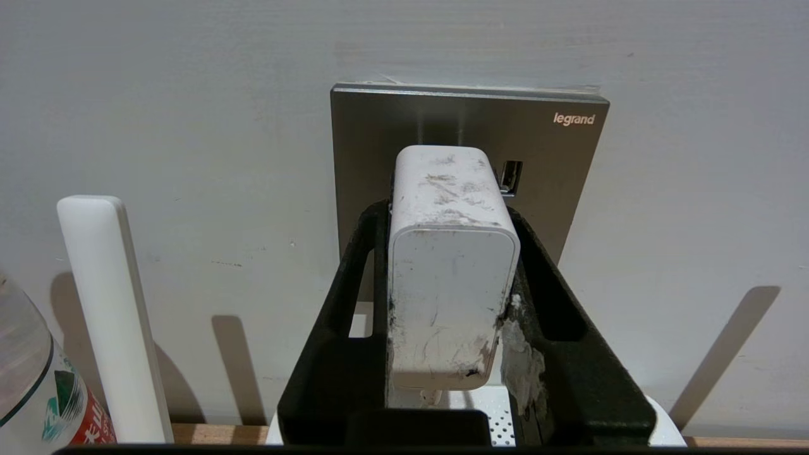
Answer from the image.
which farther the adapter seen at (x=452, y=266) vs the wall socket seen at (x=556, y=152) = wall socket
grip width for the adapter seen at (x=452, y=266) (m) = 0.031
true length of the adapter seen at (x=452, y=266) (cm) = 7.2
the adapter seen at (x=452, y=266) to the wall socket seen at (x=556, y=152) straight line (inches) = 2.5
